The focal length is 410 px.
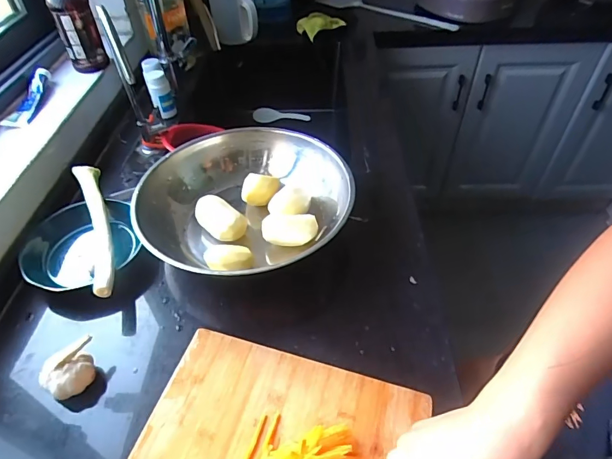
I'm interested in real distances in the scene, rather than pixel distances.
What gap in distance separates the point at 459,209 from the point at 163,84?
117.1 cm

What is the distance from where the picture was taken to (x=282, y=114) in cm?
122.7

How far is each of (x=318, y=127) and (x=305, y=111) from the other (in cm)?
6.4

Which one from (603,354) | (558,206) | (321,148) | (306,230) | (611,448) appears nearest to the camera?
(603,354)

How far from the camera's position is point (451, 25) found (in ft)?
4.09

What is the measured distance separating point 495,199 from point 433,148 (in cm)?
34.0

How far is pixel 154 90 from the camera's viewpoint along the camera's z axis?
83.7 cm

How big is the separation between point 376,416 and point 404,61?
1133 mm

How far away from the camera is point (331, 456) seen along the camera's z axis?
36.8cm

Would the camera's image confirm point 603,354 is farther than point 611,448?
No

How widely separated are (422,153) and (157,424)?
1.25 metres

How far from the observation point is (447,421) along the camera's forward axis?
0.31 meters

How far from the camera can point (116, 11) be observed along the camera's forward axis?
0.95 m

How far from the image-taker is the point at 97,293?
1.627ft

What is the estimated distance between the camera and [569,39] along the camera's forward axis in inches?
49.30

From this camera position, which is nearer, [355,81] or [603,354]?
[603,354]

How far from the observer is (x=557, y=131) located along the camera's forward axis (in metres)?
1.33

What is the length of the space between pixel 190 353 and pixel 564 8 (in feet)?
4.74

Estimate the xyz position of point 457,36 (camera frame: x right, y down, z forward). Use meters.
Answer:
(0.451, -0.576, 1.248)

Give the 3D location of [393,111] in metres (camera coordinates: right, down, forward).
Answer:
(0.282, -0.381, 1.346)

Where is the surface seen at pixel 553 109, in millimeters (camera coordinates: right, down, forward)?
(745, -363, 1273)

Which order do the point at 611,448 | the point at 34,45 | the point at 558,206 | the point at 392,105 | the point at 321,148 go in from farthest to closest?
the point at 558,206
the point at 392,105
the point at 34,45
the point at 321,148
the point at 611,448

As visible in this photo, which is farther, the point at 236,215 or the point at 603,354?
the point at 236,215
